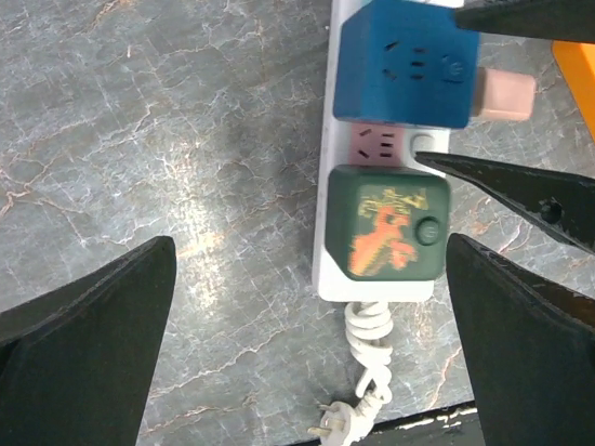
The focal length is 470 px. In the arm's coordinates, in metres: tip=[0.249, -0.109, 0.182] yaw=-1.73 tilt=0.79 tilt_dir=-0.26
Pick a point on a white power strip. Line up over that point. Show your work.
White power strip: pixel (338, 289)
Going straight down, the gripper lands at: (285, 190)
Gap right in the image ≈ 0.032 m
Gap up in the image ≈ -0.062 m
Image right, in the arm's axes = (cos(yaw), sin(yaw)) = (cos(-1.73), sin(-1.73)) = (-0.159, -0.987)
Image up, in the arm's axes = (-sin(yaw), cos(yaw)) = (0.987, -0.159)
Move = gap right × image right + gap up × image up = 0.032 × (-0.159, -0.987) + (-0.062) × (0.987, -0.159) = (-0.066, -0.022) m
Target = tip + move = (0.249, -0.109) + (-0.066, -0.022) = (0.183, -0.131) m
Distance to move = √((-0.066)² + (-0.022)²) = 0.070 m
Lined up to begin with (within 0.02 m)? 0.070 ≥ 0.02, so no
